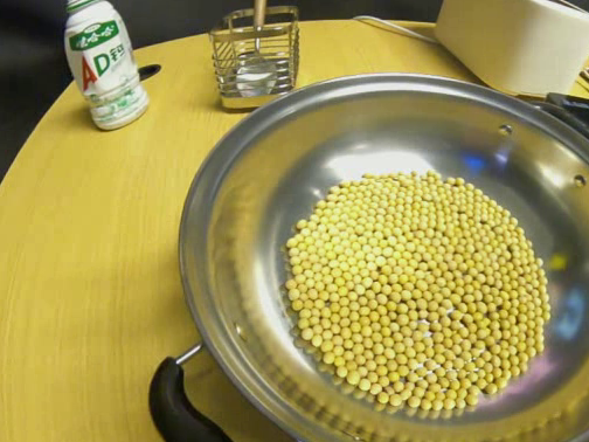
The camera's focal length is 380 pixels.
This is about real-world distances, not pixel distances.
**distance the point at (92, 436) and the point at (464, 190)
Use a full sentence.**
The point at (92, 436) and the point at (464, 190) sit about 0.301 meters from each other.

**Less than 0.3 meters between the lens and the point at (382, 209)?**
Yes

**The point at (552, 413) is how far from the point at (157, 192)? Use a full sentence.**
The distance of the point at (157, 192) from the point at (552, 413) is about 0.318 meters.

